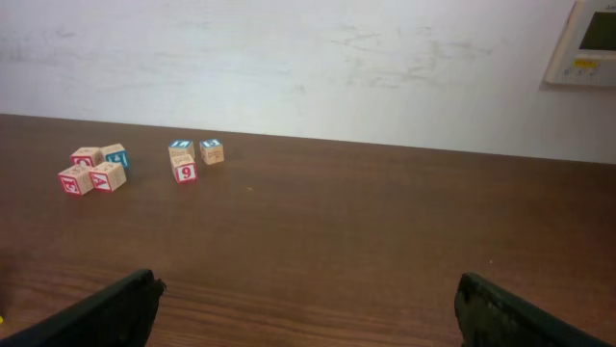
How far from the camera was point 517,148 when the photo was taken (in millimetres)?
587

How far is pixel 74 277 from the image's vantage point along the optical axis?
30.4cm

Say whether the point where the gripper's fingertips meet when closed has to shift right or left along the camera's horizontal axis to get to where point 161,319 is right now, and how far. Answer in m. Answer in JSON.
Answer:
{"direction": "left", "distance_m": 0.124}

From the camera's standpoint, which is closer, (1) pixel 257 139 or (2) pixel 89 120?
(1) pixel 257 139

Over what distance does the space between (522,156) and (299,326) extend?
1.822 feet

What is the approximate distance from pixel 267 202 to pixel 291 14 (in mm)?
322

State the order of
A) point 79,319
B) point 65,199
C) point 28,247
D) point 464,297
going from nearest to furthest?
point 79,319 < point 464,297 < point 28,247 < point 65,199

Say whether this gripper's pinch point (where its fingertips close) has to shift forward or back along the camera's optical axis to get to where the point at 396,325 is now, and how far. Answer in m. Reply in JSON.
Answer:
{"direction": "forward", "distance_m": 0.178}

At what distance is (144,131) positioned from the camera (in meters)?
0.627

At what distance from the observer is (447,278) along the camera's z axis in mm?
323

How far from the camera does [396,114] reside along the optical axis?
584 mm

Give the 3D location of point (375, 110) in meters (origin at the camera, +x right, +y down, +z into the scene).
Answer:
(0.132, -0.116, 0.585)

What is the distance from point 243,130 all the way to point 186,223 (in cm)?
29.6

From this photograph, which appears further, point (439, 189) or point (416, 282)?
point (439, 189)

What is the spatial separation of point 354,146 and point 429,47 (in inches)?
8.36

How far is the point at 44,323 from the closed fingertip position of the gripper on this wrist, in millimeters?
62

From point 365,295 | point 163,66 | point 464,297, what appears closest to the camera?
point 464,297

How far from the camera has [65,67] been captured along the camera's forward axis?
0.617 meters

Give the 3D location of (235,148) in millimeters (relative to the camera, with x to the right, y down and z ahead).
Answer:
(-129, -43, 576)

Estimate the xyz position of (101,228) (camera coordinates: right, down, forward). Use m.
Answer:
(-0.242, 0.067, 0.368)

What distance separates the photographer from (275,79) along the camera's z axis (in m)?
0.579

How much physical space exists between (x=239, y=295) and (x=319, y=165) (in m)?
0.283

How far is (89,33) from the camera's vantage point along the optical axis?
1.897 feet

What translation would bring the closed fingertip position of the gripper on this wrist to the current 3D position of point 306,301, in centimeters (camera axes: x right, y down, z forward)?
(0.1, 8.5, 19.6)

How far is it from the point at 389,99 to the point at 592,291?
1.269 feet

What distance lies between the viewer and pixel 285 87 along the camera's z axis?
584 millimetres

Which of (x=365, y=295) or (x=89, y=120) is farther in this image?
(x=89, y=120)
